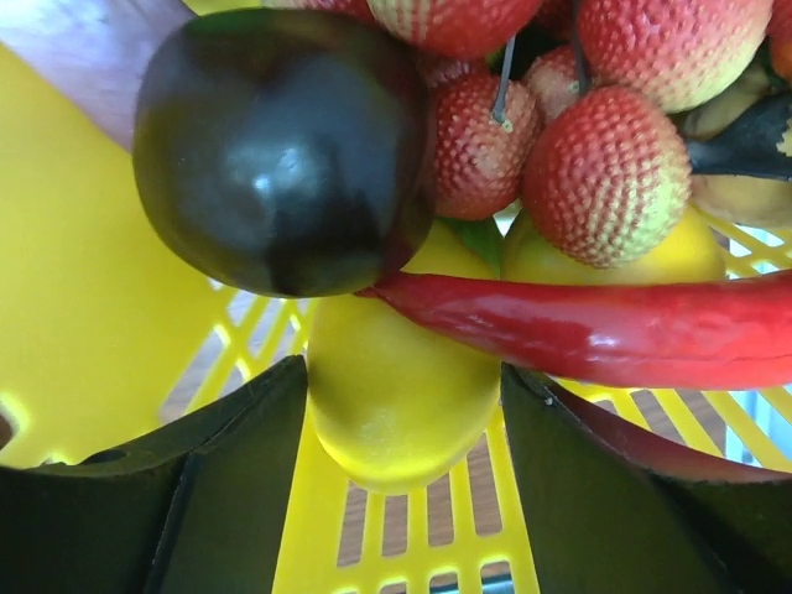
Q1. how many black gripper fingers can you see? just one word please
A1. two

Q2. In which direction and by how much should the end effector translate sideways to align with the red chilli near (595, 327) in inches?
A2. 1.5 right

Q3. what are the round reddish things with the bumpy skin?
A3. they look like lychees

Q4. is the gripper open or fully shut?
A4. it's open, with a gap where a yellow fruit can be seen.

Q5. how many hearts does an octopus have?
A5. an octopus has three hearts.

